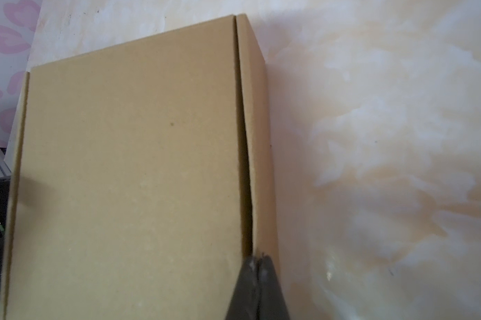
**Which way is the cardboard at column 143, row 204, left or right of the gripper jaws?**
Left.

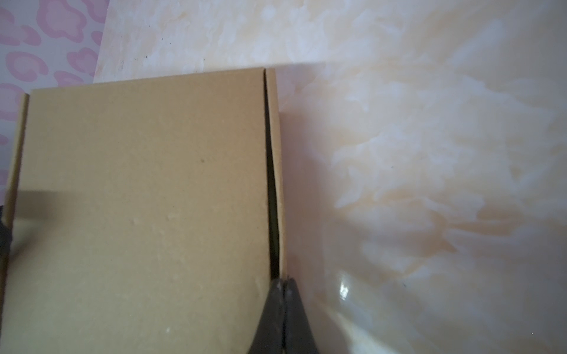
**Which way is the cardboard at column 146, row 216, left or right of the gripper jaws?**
Left.

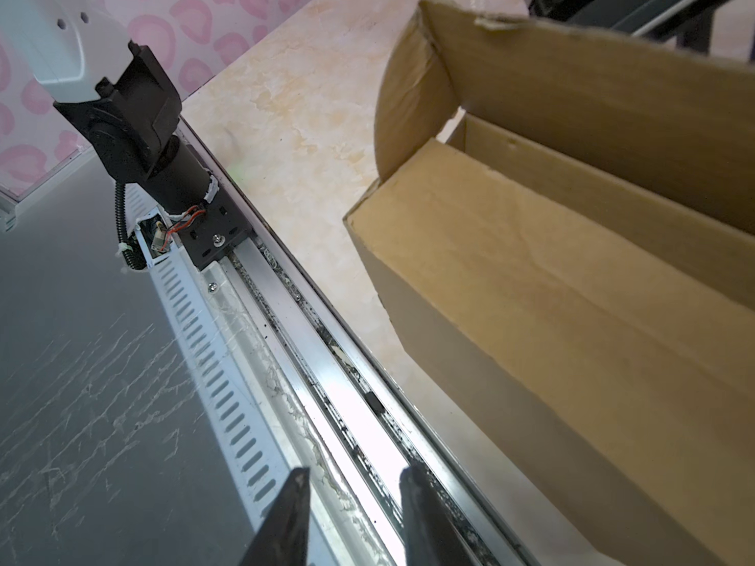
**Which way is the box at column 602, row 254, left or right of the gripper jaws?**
Right.

